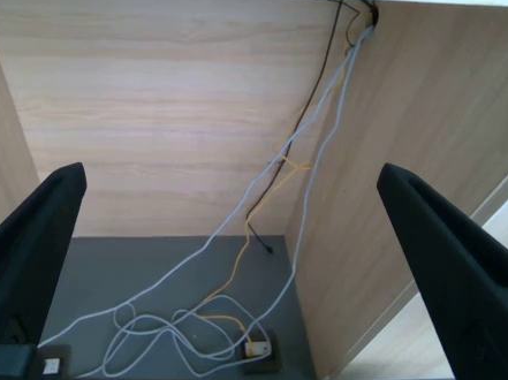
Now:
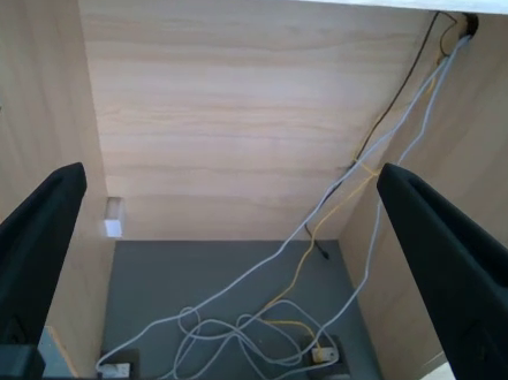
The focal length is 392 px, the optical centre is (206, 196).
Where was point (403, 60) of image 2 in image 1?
[316, 52]
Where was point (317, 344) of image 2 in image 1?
[247, 338]
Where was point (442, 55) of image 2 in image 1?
[349, 46]
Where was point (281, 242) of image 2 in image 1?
[226, 238]
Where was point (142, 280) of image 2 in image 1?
[81, 275]
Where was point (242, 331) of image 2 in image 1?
[176, 326]
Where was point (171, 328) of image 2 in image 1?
[102, 323]
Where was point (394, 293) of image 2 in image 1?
[322, 286]
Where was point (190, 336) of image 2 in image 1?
[123, 331]
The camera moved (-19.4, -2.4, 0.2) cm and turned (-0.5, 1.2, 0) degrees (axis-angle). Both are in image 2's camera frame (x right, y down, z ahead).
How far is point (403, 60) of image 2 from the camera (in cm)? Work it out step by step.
Same point in image 1: (316, 52)
Lens distortion: small
With the camera's turn undone = (316, 52) rotated by (0.5, -1.2, 0) degrees = (308, 49)
Parallax in x = 308 - 403 = -95 px
Pixels from centre = 308 - 206 = 102 px
Depth = (focal length * move right - pixels from centre * move ahead) / parallax = (392 * (-19.4) - 102 * 0.2) / (-95) = (-7604.8 - 20.4) / (-95) = -7625.2 / (-95) = 80.3 cm
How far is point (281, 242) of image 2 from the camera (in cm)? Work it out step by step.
Same point in image 1: (226, 238)
Lens distortion: small
With the camera's turn undone = (226, 238) rotated by (0.5, -1.2, 0) degrees = (218, 235)
Parallax in x = 218 - 281 = -63 px
Pixels from centre = 218 - 206 = 12 px
Depth = (focal length * move right - pixels from centre * move ahead) / parallax = (392 * (-19.4) - 12 * 0.2) / (-63) = (-7604.8 - 2.4) / (-63) = -7607.2 / (-63) = 120.7 cm
